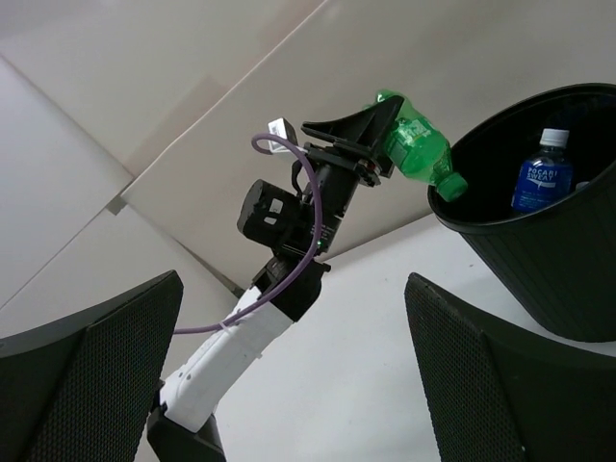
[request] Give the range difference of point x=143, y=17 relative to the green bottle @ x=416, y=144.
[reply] 385 mm
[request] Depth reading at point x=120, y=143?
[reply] 1034 mm
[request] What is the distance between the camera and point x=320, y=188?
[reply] 460 mm
